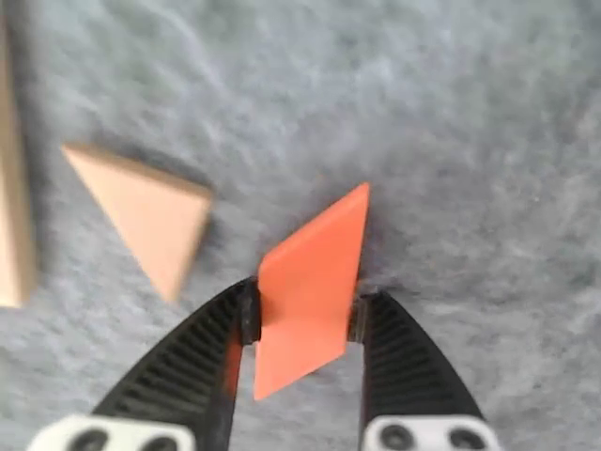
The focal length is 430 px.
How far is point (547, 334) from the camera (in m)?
0.134
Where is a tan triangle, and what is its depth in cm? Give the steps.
Location: (145, 212)
Endpoints: (113, 225), (183, 179)
Size in the image = √((183 - 113)² + (225 - 179)²) = 84 px
Physical size ≈ 2.1 cm
Depth = focal length × physical size / size in the image = 430 × 2.1 / 84 = 10.8 cm
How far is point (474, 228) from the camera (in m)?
0.118
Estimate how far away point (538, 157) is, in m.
0.107
